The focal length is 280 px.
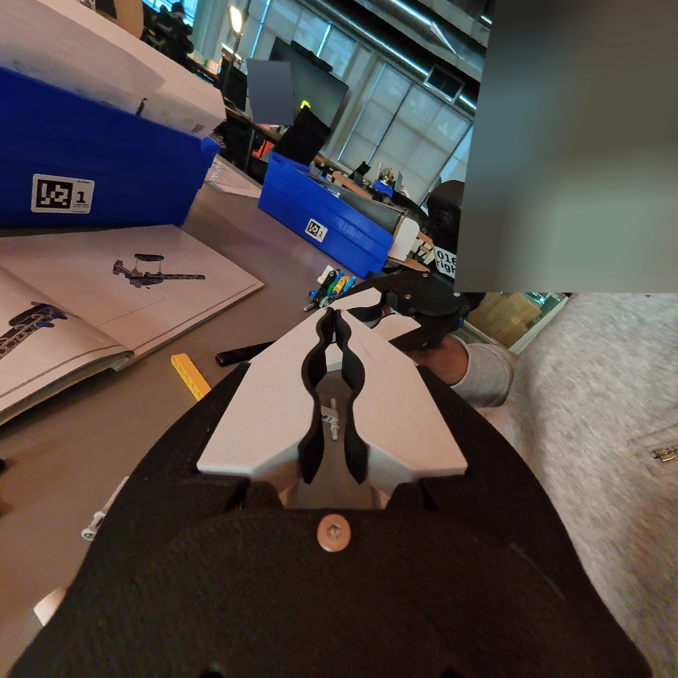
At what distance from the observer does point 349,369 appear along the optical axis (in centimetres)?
10.7

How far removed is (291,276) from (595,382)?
34.3 cm

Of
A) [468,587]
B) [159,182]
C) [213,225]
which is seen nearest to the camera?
[468,587]

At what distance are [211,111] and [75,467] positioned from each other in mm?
306

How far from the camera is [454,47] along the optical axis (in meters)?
3.859

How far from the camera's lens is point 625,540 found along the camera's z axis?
5.74 inches

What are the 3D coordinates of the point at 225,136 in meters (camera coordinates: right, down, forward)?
(-0.970, -1.728, 2.431)

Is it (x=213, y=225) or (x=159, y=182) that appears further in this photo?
(x=213, y=225)

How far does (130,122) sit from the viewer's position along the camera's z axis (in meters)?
0.218

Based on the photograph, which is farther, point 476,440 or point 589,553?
point 589,553

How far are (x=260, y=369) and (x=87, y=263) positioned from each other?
0.700 feet

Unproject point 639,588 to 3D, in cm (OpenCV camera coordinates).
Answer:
(14.1, 11.7, 13.3)

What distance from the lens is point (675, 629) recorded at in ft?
0.393

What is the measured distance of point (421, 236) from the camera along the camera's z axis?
5.368ft

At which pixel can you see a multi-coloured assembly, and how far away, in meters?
(332, 284), 0.350 meters

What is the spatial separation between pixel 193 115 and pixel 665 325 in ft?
1.338

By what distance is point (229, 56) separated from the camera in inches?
183.45

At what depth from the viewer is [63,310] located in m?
0.172
